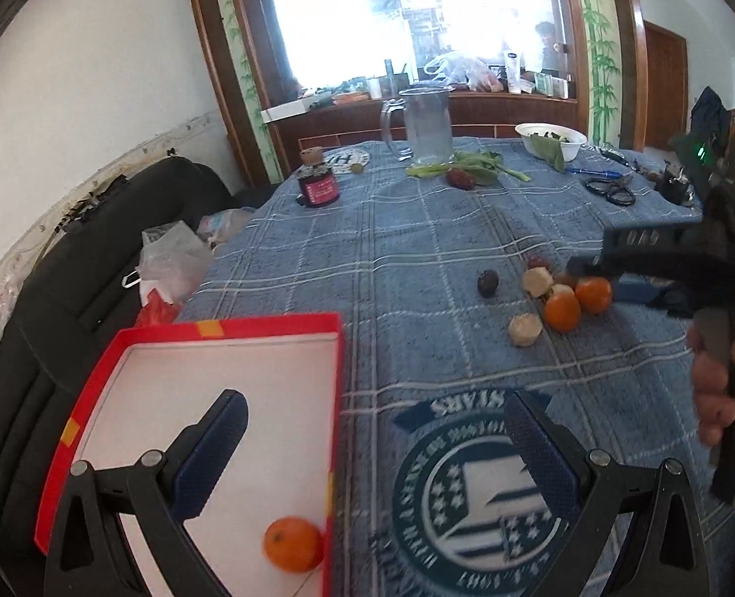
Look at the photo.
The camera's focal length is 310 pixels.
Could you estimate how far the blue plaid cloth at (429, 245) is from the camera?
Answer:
33 centimetres
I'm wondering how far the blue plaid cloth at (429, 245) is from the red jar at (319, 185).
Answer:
21 centimetres
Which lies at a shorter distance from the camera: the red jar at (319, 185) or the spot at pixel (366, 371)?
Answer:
The spot at pixel (366, 371)
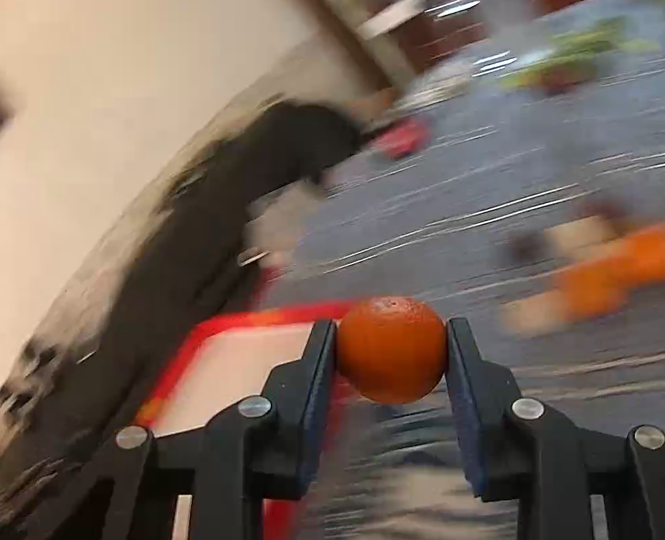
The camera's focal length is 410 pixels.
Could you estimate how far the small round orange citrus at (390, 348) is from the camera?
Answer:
10 centimetres
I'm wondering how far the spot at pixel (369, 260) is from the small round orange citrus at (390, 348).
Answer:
30 centimetres
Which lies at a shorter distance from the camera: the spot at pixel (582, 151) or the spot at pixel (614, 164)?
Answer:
The spot at pixel (614, 164)
